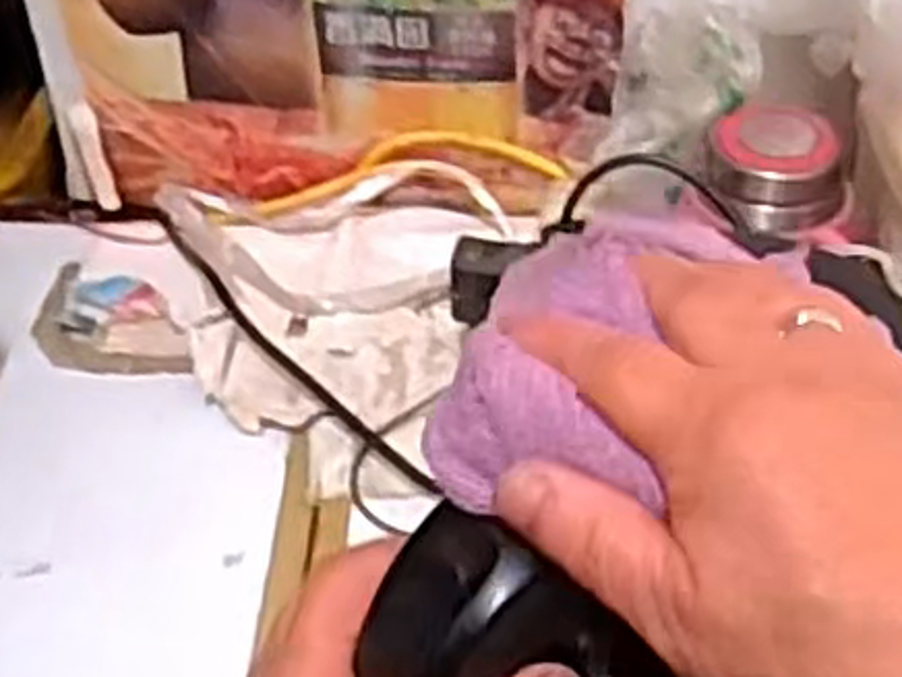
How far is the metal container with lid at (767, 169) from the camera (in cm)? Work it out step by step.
Endpoints: (705, 168), (845, 168)
Real size ≈ 7.7 cm
Apparent size = 845 - 705 = 140 px
Focal length ≈ 1340 px
Distance = focal length * real size / apparent size = 1340 * 7.7 / 140 = 73.7 cm
